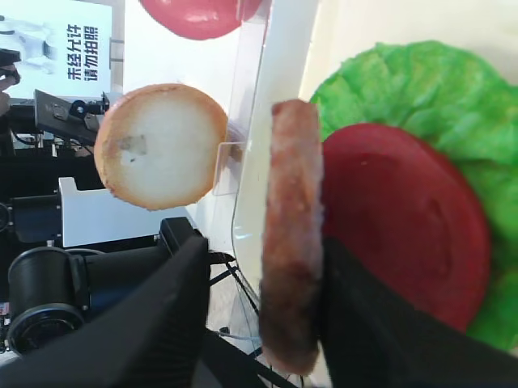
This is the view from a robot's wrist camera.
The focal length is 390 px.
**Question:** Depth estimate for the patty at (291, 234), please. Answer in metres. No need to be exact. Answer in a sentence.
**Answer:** The patty at (291, 234) has a depth from the camera of 0.10 metres.

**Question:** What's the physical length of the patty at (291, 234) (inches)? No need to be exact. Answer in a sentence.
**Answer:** The maximum extent of the patty at (291, 234) is roughly 3 inches.

